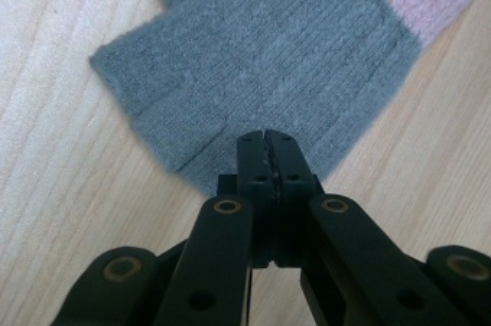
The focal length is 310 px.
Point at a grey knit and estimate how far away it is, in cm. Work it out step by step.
Location: (286, 61)
Edge pixels: (120, 103), (413, 61)
Size in pixels = sqrt((413 - 120)^2 + (103 - 61)^2) = 296 px
Actual size: about 12.0 cm
Depth = focal length * actual size / size in pixels = 310 * 12.0 / 296 = 12.6 cm
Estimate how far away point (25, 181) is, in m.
0.107
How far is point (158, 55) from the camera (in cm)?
11.2
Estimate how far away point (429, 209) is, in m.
0.138
